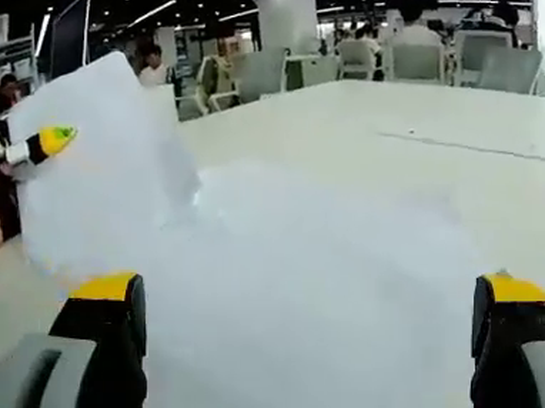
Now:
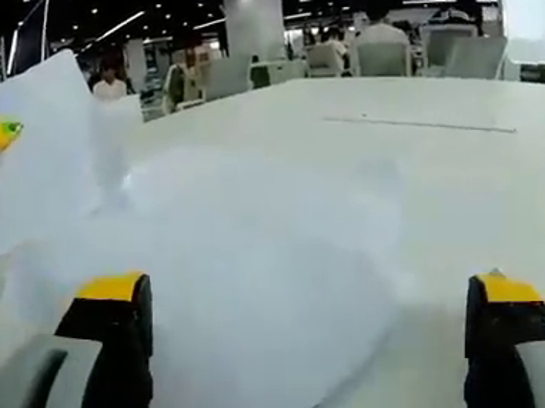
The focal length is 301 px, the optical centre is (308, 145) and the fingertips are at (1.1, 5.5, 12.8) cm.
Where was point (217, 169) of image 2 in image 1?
[277, 185]
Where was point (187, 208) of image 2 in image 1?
[257, 228]
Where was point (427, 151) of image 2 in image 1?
[470, 177]
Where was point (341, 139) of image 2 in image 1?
[391, 158]
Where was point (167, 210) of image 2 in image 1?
[237, 229]
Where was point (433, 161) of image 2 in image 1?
[476, 188]
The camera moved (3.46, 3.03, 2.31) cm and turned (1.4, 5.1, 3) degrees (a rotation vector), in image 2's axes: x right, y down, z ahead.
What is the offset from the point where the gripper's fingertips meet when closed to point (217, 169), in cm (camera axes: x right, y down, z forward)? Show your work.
Same point in image 1: (277, 185)
Lens distortion: small
Without the rotation = (277, 185) rotated by (-1.4, -5.1, -3) degrees = (252, 195)
Disparity in x = 252 − 217 = 35 px
Pixels from centre = 252 − 308 = -56 px
Depth = (focal length × move right − pixels from centre × move ahead) / disparity = (301 × 3.46 − (-56) × 2.31) / 35 = (1041.46 − (-129.36)) / 35 = 1170.82 / 35 = 33.5 cm
Right of the camera ≈ -10.4 cm
Down from the camera ≈ 2.8 cm
From the fingertips = (right, down, depth) − fingertips = (-10.4, 2.8, 33.5) − (1.1, 5.5, 12.8) = (-11.5, -2.7, 20.7) cm
Between the fingers? no
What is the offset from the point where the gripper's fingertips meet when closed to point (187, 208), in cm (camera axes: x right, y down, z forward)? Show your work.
Same point in image 1: (257, 228)
Lens distortion: too large to triangulate
Depth ≈ 23.9 cm
Right of the camera ≈ -10.3 cm
Down from the camera ≈ 5.5 cm
From the fingertips = (right, down, depth) − fingertips = (-10.3, 5.5, 23.9) − (1.1, 5.5, 12.8) = (-11.4, 0.0, 11.1) cm
Between the fingers? no
